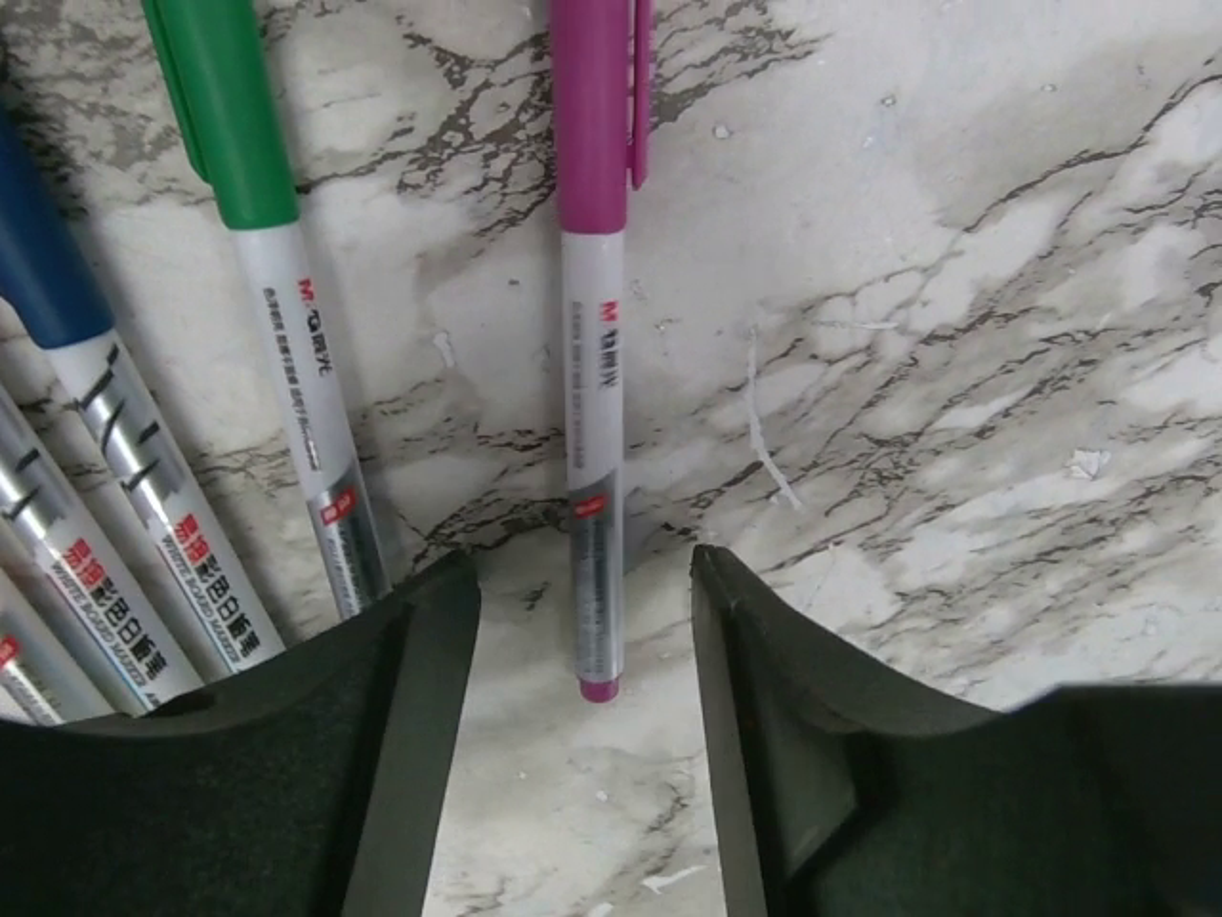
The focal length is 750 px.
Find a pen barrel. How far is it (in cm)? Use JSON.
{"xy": [592, 29], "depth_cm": 10.5}
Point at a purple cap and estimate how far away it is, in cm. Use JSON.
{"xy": [596, 692], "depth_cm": 16.8}
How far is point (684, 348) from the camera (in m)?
0.139
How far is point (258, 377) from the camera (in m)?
0.126
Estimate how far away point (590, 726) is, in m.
0.179
